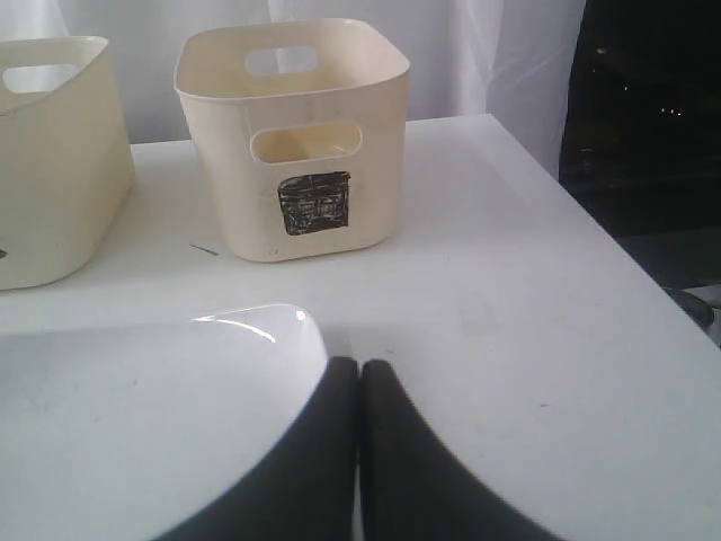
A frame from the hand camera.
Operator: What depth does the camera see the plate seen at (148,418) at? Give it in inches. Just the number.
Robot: 13.0
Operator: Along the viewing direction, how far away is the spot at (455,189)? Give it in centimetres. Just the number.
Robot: 55.1
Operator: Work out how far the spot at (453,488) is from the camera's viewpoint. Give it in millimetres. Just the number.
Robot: 70
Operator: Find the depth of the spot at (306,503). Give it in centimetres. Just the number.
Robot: 6.8
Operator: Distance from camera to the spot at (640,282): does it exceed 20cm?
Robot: yes
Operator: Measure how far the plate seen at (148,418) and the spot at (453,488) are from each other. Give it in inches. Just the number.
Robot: 11.9
